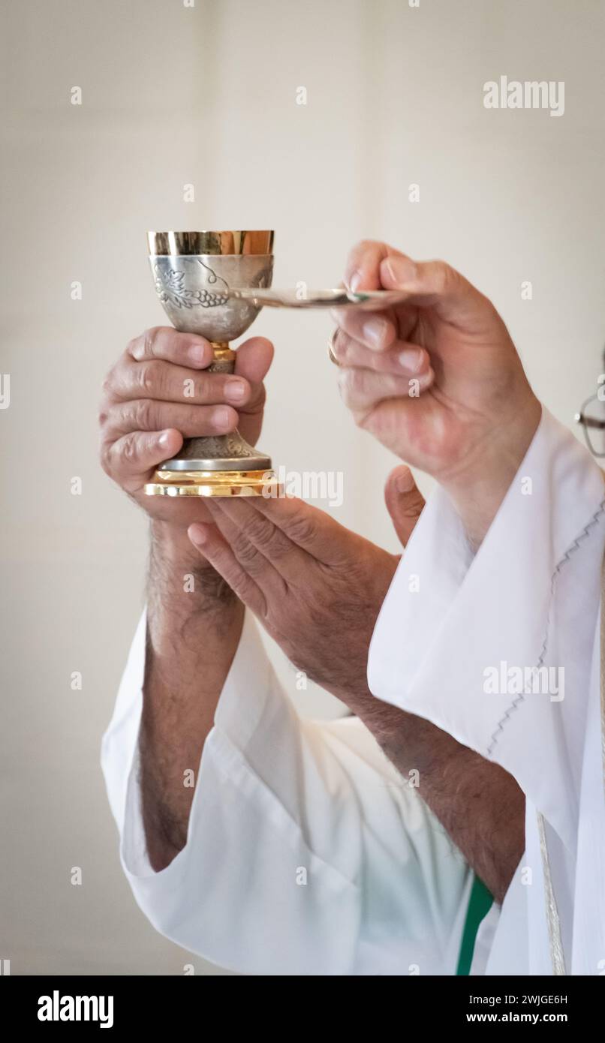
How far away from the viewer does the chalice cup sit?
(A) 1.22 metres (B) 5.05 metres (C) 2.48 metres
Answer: A
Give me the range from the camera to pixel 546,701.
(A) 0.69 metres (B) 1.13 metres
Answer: B
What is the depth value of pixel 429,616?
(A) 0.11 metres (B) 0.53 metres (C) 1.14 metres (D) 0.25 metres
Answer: C
